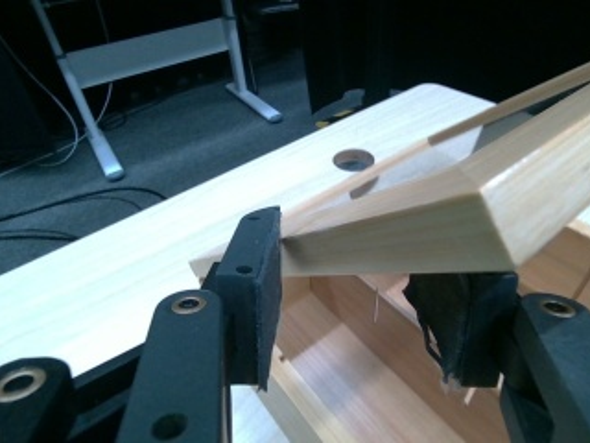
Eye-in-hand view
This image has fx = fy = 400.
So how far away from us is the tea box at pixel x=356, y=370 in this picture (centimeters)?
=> 27.8 cm
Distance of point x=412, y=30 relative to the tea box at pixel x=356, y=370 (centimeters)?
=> 139.6 cm
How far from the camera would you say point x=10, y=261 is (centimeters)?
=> 133.2 cm
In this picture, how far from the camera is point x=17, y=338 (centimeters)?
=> 32.7 cm
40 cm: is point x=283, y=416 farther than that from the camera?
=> No
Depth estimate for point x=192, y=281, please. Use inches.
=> 14.0 in
